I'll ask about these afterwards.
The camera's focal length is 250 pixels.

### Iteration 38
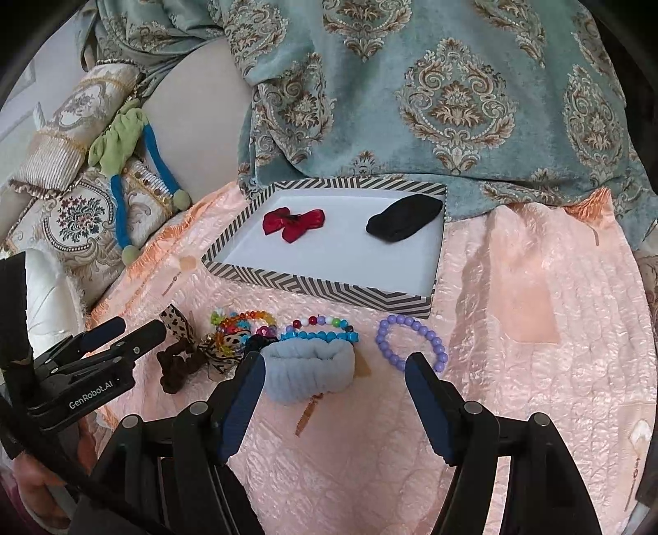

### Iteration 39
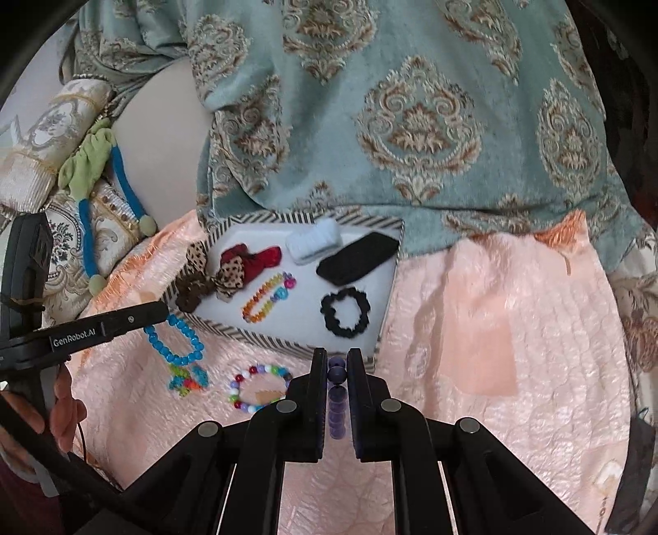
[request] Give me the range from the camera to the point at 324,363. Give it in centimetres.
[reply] The distance between the lens and the point at 324,363 is 10.9 cm.
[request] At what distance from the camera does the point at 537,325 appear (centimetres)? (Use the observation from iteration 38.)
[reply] In camera coordinates, the point at 537,325 has a depth of 19.9 cm.
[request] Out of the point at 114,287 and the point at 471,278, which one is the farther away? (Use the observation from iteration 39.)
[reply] Of the point at 114,287 and the point at 471,278, the camera is farther from the point at 114,287.
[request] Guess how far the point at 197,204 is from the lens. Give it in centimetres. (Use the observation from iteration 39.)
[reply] The point at 197,204 has a depth from the camera of 47.9 cm.
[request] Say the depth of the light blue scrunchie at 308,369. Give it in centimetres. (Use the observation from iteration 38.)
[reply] The light blue scrunchie at 308,369 has a depth from the camera of 19.5 cm.
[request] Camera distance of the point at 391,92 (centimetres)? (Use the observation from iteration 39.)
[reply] The image puts the point at 391,92 at a depth of 31.6 cm.
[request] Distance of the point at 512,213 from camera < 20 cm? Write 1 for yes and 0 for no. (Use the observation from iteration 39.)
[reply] 0
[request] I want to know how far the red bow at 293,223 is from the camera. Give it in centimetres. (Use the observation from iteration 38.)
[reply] Along the camera's viewing axis, the red bow at 293,223 is 39.0 cm out.
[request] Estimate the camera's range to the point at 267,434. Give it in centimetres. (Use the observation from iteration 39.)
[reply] Relative to the camera, the point at 267,434 sits at a depth of 6.4 cm.
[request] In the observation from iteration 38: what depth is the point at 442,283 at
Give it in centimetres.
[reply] The camera is separated from the point at 442,283 by 27.3 cm.
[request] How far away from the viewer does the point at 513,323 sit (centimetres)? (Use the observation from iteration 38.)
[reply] The range from the camera to the point at 513,323 is 20.9 cm.
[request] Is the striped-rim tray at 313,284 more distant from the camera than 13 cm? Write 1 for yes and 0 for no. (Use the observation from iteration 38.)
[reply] 1
